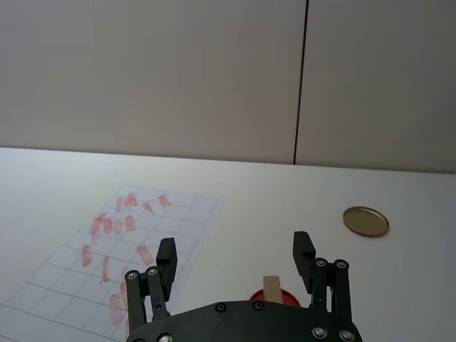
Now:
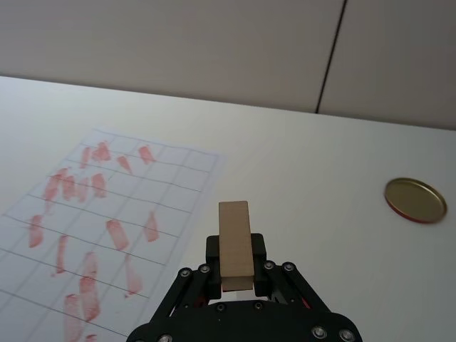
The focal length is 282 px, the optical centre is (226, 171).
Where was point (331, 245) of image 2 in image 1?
hidden
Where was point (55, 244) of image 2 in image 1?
[100, 263]
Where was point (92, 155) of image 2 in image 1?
[124, 203]
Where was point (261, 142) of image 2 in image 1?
[250, 187]
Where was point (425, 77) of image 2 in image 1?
[366, 133]
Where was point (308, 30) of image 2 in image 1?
[277, 107]
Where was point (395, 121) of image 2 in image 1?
[353, 167]
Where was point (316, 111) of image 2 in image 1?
[294, 162]
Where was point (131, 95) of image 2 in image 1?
[151, 159]
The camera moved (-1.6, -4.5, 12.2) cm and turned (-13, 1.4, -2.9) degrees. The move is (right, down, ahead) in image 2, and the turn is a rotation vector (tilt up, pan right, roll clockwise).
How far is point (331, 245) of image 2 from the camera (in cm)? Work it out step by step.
Match in image 1: hidden, so can't triangulate
Depth ≈ 29.0 cm
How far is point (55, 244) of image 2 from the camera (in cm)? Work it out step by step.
Match in image 1: (100, 263)
Lens distortion: small
With the camera's turn undone = (100, 263) rotated by (13, -1.4, 2.9) degrees = (95, 190)
Shift in y = 190 - 244 = -54 px
Pixels from centre = 190 - 171 = 19 px
Depth = (focal length * move down - pixels from centre * move ahead) / shift = (282 * (-4.5) - 19 * 12.2) / (-54) = (-1269 - 231.8) / (-54) = -1500.8 / (-54) = 27.8 cm
